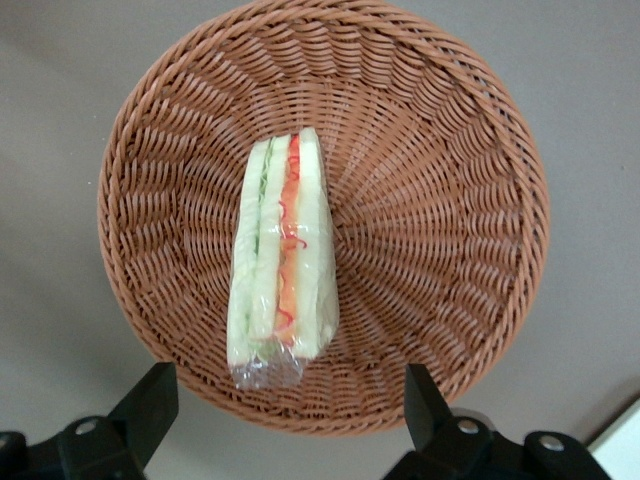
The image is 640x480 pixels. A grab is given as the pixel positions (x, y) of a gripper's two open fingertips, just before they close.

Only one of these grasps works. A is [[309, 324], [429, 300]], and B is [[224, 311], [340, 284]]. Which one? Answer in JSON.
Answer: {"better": "B", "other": "finger_hits_object"}

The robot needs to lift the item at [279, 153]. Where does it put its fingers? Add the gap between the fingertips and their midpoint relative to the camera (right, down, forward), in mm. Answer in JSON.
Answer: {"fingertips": [[208, 270], [350, 256]], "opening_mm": 82, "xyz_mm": [-25, 10, 216]}

